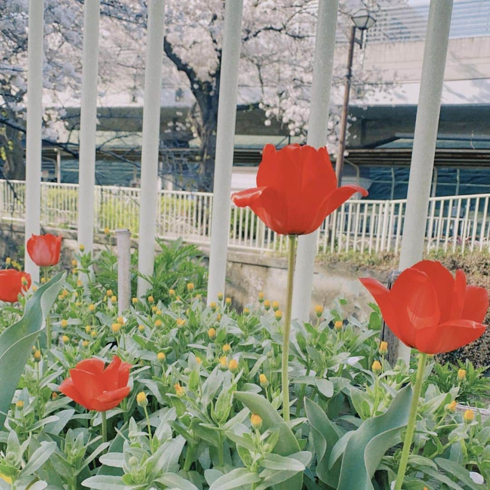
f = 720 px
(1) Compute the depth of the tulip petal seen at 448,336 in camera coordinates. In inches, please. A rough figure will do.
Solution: roughly 19 inches
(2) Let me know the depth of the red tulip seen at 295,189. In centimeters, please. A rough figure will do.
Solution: roughly 54 centimeters
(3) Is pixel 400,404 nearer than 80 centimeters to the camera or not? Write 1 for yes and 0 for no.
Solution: 1
